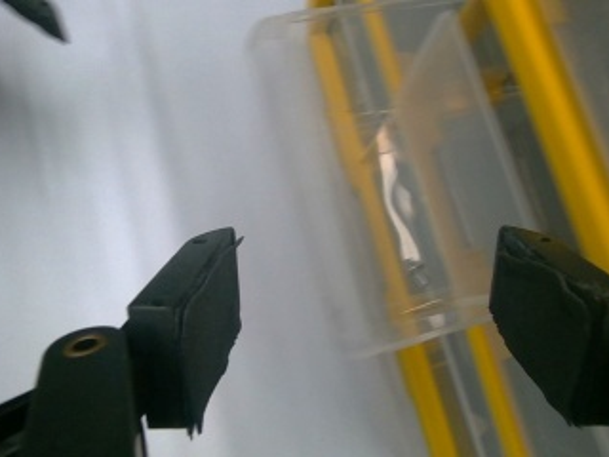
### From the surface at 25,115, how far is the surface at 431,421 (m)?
0.375 meters

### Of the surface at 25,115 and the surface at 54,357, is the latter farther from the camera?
no

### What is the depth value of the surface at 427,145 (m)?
0.205 meters

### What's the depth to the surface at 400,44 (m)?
0.228 meters

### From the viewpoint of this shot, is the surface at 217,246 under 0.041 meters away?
no

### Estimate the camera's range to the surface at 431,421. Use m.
0.287 meters

